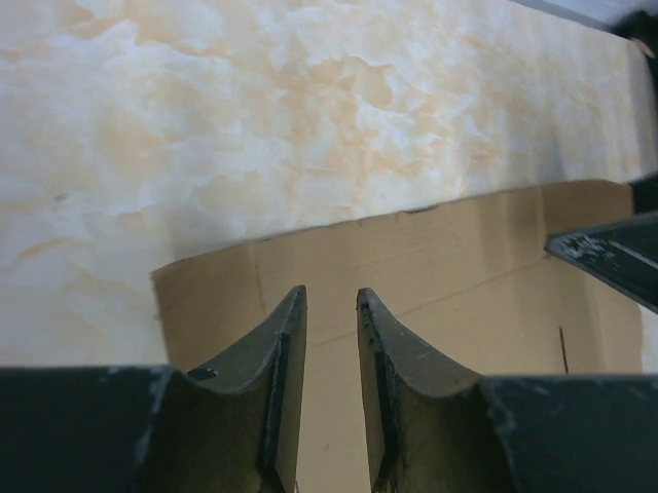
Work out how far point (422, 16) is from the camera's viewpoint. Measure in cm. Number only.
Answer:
25.8
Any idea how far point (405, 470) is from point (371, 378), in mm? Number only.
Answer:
25
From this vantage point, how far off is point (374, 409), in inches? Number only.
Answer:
3.2
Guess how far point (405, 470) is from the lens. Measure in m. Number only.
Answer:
0.062
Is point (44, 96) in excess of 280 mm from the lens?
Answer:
No.
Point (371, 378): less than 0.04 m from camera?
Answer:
No.
